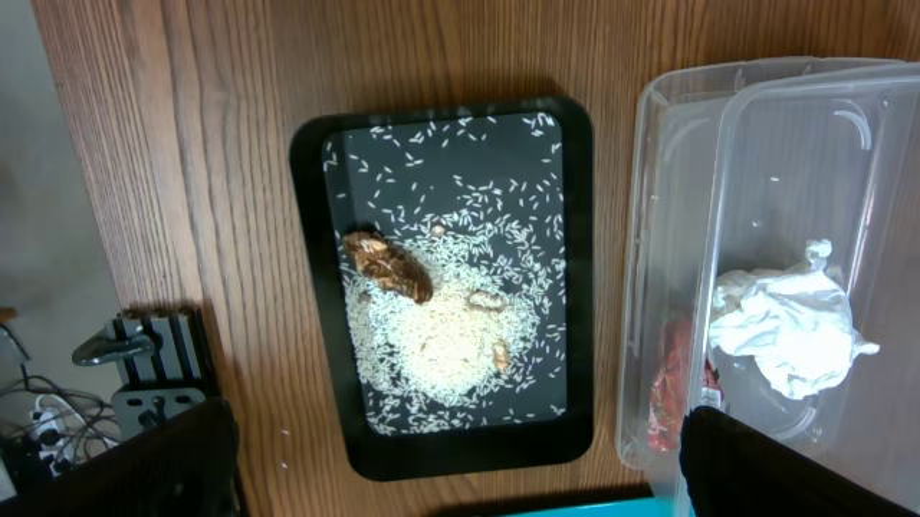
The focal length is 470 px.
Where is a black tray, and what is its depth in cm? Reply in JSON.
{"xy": [544, 440], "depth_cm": 39.4}
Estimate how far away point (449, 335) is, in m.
0.361
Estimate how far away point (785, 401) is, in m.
0.392
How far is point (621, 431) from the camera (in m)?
0.399
